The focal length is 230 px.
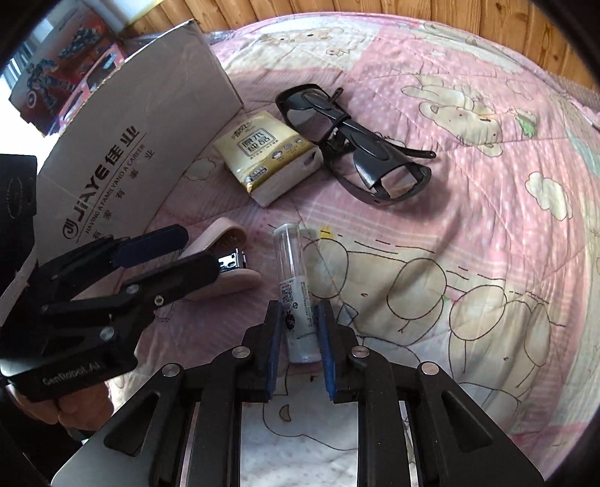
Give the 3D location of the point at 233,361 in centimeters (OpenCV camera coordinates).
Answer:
(-2.2, 4.0, 7.2)

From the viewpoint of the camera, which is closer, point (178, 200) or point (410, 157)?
point (410, 157)

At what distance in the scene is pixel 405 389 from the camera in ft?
0.205

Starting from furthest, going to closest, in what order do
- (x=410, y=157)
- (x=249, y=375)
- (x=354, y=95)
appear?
1. (x=354, y=95)
2. (x=410, y=157)
3. (x=249, y=375)

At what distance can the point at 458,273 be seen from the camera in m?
0.109

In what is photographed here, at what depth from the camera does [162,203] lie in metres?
0.193

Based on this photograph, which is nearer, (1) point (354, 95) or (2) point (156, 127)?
(2) point (156, 127)

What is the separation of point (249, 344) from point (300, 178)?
0.110 m

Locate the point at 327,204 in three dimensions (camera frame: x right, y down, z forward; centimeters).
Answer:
(1.9, -2.8, 14.6)

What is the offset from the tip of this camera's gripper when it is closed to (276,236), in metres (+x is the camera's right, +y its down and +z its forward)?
(-0.013, -0.043, 0.006)

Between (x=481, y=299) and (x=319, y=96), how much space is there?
0.606ft

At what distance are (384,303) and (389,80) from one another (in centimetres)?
21.6

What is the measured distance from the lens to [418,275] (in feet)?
0.380

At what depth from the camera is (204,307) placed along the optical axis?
0.474ft

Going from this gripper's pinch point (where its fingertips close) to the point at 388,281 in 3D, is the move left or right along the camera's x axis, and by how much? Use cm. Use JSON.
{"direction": "right", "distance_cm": 4.9}

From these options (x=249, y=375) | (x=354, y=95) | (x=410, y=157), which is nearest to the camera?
(x=249, y=375)

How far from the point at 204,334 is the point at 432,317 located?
140mm

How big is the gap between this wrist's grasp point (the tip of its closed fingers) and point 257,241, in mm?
53

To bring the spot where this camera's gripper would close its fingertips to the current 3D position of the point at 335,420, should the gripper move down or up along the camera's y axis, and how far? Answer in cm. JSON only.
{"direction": "down", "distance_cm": 5.7}

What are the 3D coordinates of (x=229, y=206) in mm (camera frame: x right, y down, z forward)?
(-50, -31, 167)

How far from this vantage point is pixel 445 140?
13.9 centimetres

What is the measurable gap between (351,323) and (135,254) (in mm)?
145

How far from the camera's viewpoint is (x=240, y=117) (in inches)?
8.16

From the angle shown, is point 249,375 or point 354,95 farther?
point 354,95

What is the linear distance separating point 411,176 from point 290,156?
75 millimetres

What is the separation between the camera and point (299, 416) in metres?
0.105

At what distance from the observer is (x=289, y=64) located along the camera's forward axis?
9.08 inches
